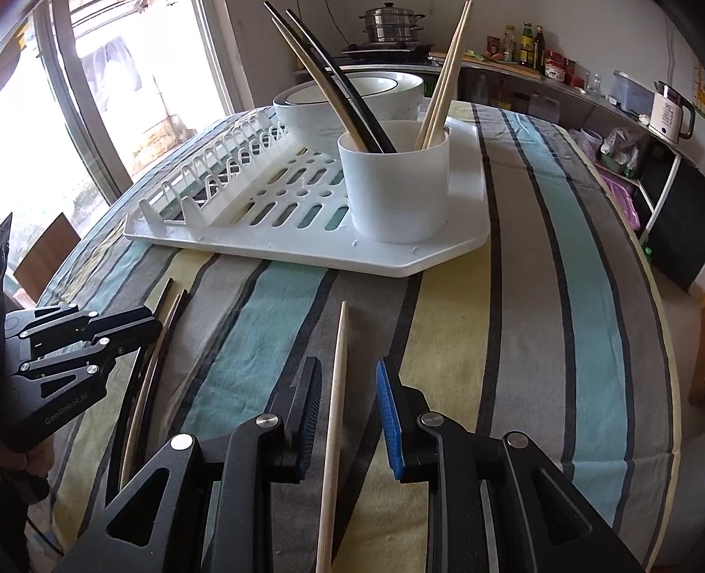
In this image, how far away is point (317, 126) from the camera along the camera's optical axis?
0.710 ft

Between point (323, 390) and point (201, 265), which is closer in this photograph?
point (323, 390)

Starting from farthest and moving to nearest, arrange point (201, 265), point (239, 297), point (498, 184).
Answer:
point (498, 184)
point (201, 265)
point (239, 297)

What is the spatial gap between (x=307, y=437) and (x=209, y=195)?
245 millimetres

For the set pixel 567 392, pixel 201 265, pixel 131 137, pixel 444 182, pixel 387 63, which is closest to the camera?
pixel 567 392

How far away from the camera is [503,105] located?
1008 millimetres

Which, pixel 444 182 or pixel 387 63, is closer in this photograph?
pixel 444 182

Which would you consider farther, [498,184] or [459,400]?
[498,184]

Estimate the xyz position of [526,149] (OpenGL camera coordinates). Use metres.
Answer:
(0.219, 0.174, -0.278)

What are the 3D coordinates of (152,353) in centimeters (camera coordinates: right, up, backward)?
(-13.8, -4.5, -15.6)

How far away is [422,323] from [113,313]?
25.8 centimetres

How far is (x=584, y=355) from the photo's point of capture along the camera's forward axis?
12.2cm

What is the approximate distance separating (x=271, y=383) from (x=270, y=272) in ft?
0.260

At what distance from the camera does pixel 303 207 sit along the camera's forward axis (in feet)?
0.729

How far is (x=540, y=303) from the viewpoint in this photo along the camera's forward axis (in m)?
0.149

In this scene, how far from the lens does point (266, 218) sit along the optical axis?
219 millimetres

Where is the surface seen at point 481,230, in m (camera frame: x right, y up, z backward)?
(0.080, 0.035, -0.161)

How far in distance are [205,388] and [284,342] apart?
0.055 meters

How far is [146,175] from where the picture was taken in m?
0.403

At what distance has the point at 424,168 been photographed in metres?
0.138

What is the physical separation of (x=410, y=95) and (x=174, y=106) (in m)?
3.509

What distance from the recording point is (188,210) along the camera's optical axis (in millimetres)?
214

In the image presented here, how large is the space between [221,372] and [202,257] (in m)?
0.110
